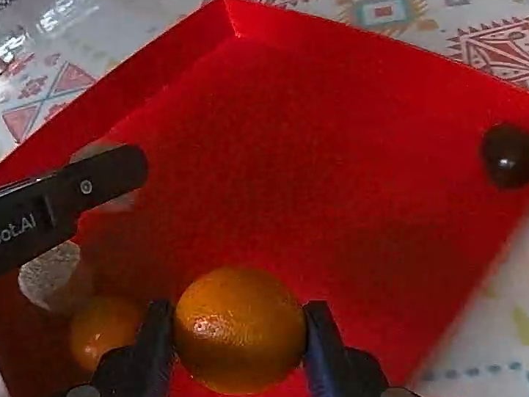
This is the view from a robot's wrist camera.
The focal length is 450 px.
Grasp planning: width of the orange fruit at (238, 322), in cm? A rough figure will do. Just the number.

3

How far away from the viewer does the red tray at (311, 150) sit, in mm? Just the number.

220

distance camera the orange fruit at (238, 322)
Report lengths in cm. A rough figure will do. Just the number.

10

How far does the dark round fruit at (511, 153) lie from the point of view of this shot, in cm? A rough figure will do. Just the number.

16

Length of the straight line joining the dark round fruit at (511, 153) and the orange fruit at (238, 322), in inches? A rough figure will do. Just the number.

5

